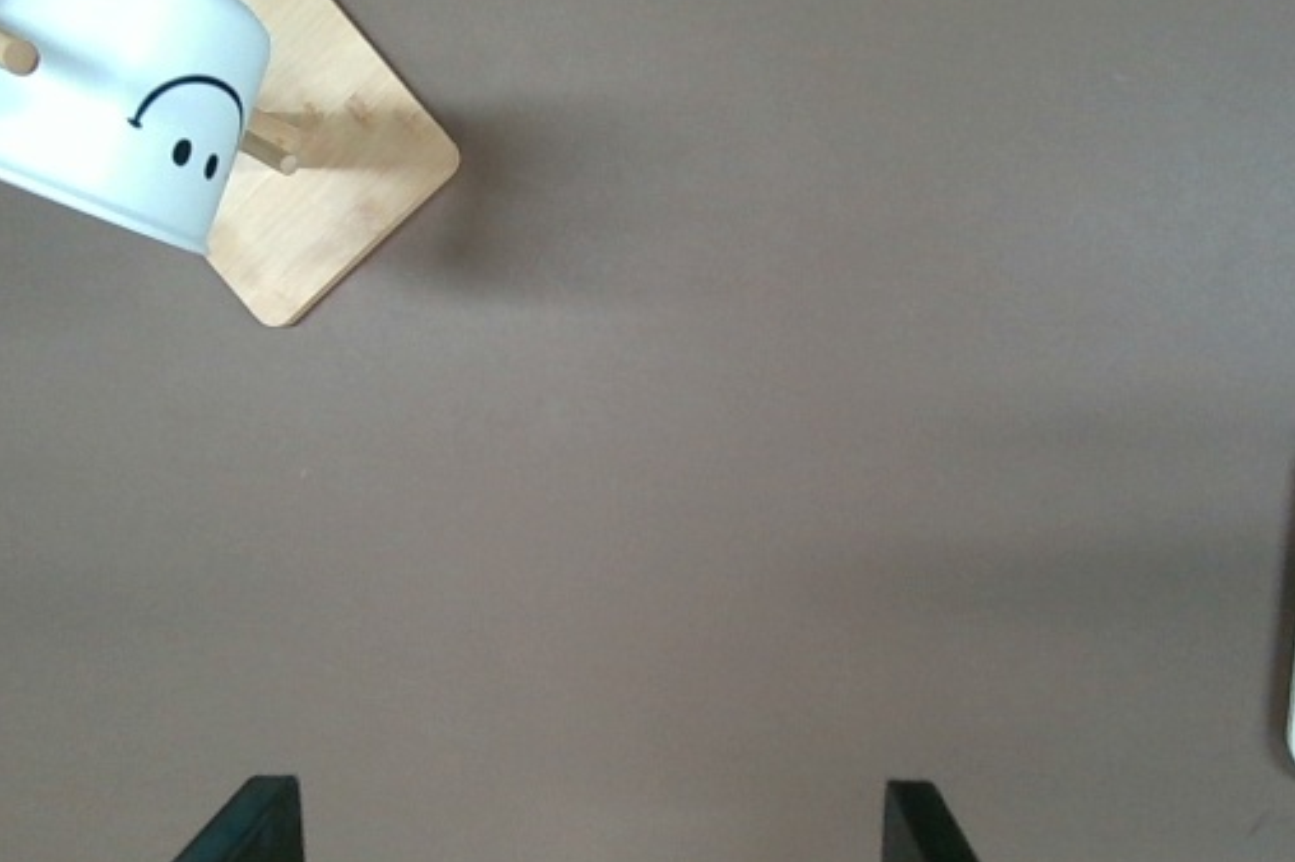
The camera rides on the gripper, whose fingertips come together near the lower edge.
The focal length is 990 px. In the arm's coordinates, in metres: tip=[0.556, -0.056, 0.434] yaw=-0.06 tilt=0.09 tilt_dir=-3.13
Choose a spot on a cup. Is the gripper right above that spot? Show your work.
Cup: pixel (123, 128)
Where the gripper would land: (705, 493)
Gap right in the image ≈ -0.172 m
Gap up in the image ≈ 0.157 m
Image right, in the arm's axes = (cos(yaw), sin(yaw)) = (cos(-0.06), sin(-0.06)) = (0.998, -0.060)
Image up, in the arm's axes = (-sin(yaw), cos(yaw)) = (0.060, 0.998)
Move = gap right × image right + gap up × image up = -0.172 × (0.998, -0.060) + 0.157 × (0.060, 0.998) = (-0.162, 0.167) m
Goal = tip + move = (0.556, -0.056) + (-0.162, 0.167) = (0.394, 0.111) m
Length of the move = √((-0.162)² + 0.167²) = 0.233 m
Lined up (within 0.02 m)? 0.233 ≥ 0.02, so no
